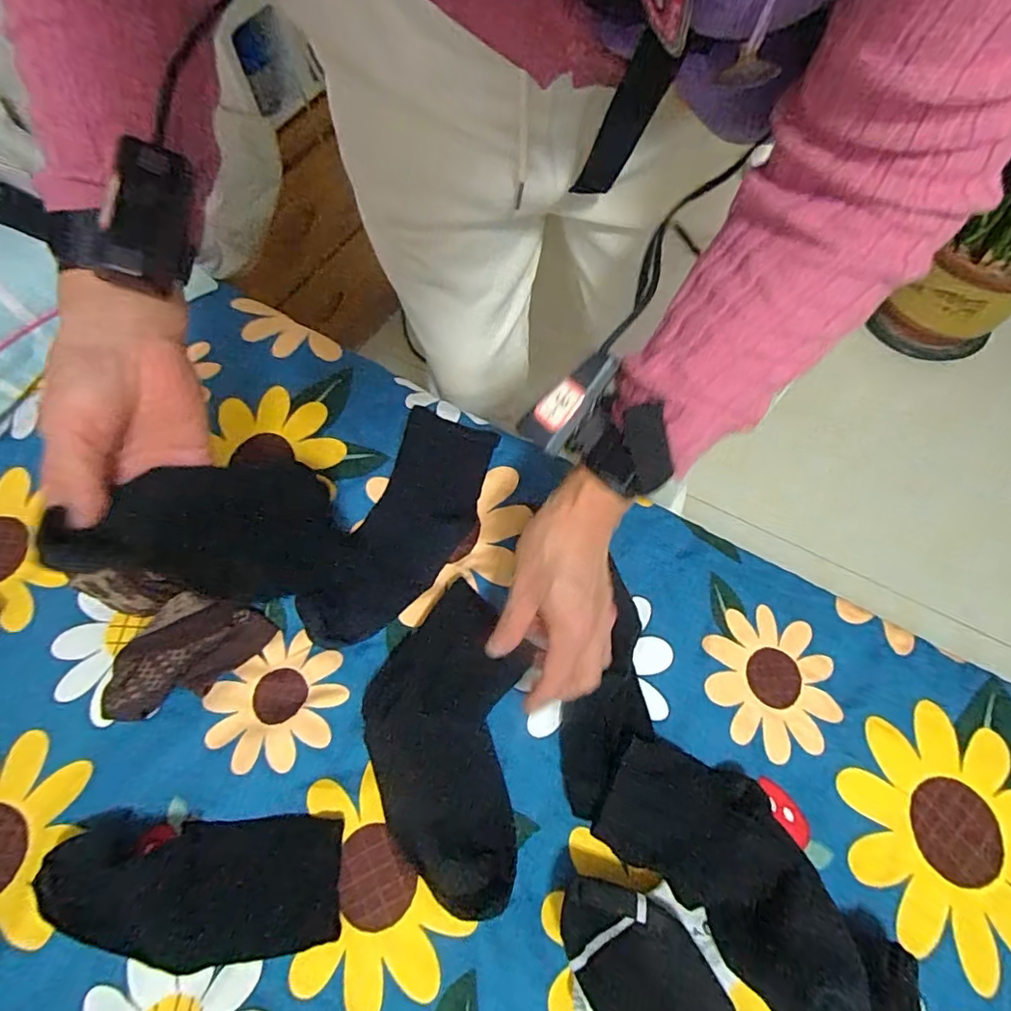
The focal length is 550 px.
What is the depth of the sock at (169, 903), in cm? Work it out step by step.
Endpoints: (32, 887), (339, 895)
True span ≈ 20.8 cm
Span in pixels = √((339 − 32)² + (895 − 887)²) = 307 px
Depth = focal length × true span ÷ span in pixels = 550 × 20.8 ÷ 307 = 37.3 cm
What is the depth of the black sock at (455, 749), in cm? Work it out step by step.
Endpoints: (464, 579), (442, 905)
True span ≈ 24.2 cm
Span in pixels = √((464 − 442)² + (905 − 579)²) = 327 px
Depth = focal length × true span ÷ span in pixels = 550 × 24.2 ÷ 327 = 40.7 cm
